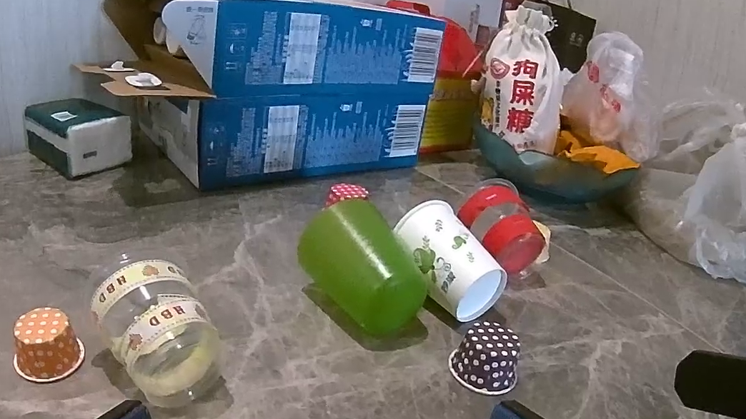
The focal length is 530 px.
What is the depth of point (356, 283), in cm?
35.8
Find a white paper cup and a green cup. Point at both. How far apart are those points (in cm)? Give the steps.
White paper cup: at (464, 275), depth ≈ 37.7 cm
Green cup: at (353, 256), depth ≈ 36.5 cm
Gap in the image plane ≈ 8.3 cm
Depth gap = 37.7 - 36.5 = 1.2 cm
Straight-line distance = sqrt(gap in the image plane^2 + depth gap^2) = sqrt(8.3^2 + 1.2^2) = 8.4 cm
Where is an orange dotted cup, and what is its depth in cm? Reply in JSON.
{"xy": [47, 350], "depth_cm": 29.3}
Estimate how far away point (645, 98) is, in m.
0.574
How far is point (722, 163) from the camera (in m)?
0.566
